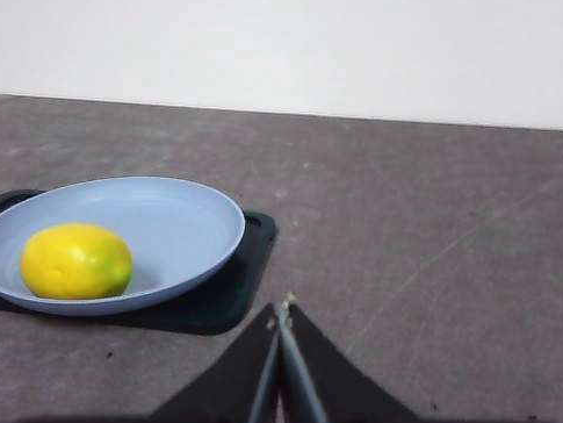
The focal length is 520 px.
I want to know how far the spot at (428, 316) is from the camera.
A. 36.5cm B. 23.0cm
A.
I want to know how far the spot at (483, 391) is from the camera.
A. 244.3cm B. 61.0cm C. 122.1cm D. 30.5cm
D.
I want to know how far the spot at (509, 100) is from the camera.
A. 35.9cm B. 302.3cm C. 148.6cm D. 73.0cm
D.
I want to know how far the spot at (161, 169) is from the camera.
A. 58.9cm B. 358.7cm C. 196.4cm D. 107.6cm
A.
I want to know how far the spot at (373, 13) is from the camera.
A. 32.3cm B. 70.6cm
B.
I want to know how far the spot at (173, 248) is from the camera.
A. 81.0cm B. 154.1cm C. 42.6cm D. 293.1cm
C.
